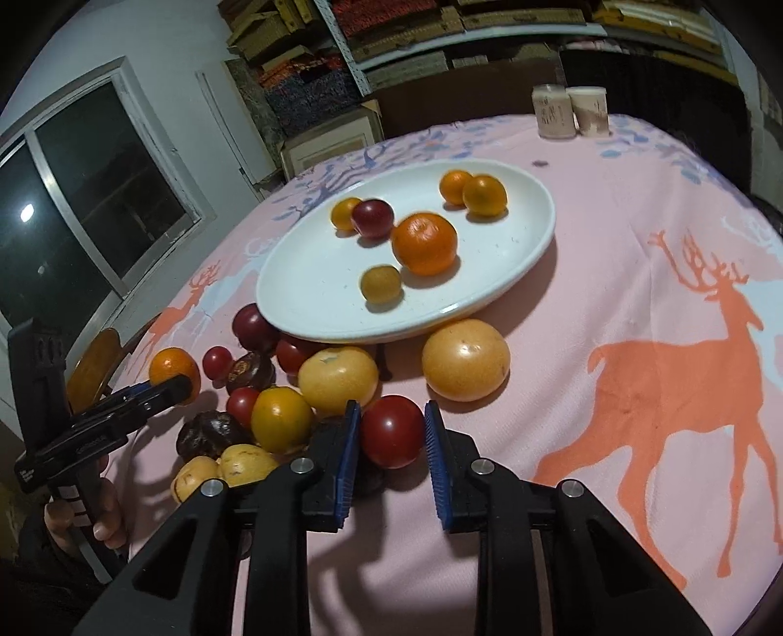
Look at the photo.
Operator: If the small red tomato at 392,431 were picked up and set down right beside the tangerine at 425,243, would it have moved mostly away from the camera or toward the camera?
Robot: Away from the camera.
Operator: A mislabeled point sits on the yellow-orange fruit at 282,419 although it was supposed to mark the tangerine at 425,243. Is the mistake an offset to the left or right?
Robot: Left.
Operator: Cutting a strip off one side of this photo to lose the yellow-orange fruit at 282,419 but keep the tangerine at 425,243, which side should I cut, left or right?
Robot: Left.
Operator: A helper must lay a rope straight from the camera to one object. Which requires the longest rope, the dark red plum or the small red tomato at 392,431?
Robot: The dark red plum.
